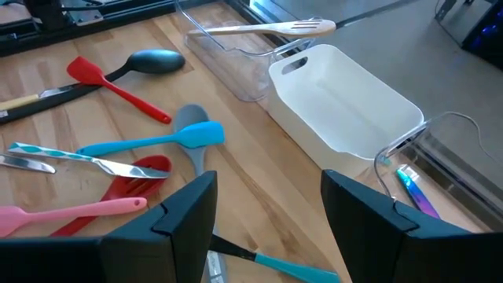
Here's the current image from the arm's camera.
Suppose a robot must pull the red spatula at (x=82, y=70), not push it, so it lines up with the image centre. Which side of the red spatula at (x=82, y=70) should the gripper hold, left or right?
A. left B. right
B
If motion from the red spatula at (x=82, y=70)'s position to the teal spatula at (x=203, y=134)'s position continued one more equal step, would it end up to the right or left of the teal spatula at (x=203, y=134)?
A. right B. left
A
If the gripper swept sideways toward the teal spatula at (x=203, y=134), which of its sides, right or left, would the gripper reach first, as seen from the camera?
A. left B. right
B
